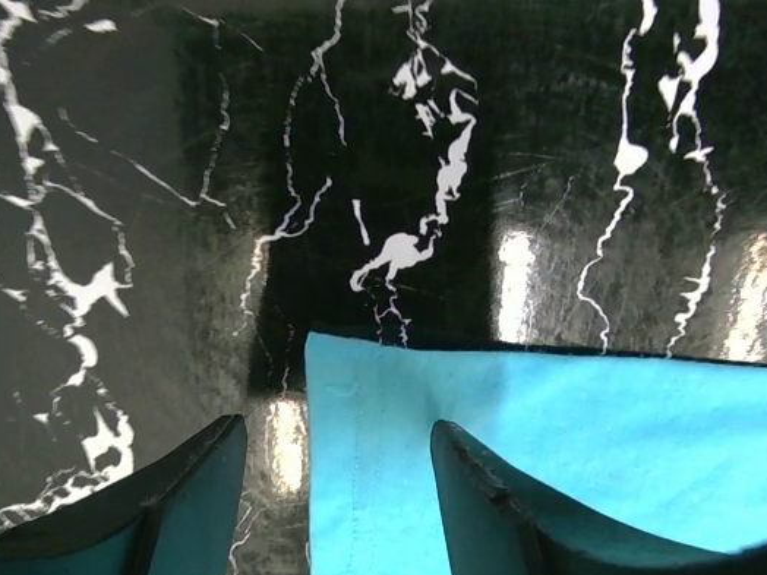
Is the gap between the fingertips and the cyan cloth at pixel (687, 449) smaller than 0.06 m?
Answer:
No
